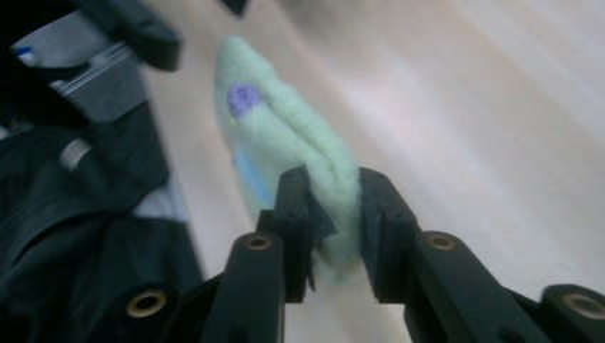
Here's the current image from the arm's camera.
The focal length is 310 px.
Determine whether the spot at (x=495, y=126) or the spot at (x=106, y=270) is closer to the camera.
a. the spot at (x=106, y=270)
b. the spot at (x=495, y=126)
b. the spot at (x=495, y=126)
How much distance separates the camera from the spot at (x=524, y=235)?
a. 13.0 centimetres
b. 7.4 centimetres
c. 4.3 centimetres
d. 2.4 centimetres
a. 13.0 centimetres
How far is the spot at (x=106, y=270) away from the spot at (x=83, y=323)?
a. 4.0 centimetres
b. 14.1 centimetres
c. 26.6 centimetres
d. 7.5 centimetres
a. 4.0 centimetres
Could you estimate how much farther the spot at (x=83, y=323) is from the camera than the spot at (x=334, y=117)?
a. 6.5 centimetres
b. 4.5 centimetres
a. 6.5 centimetres
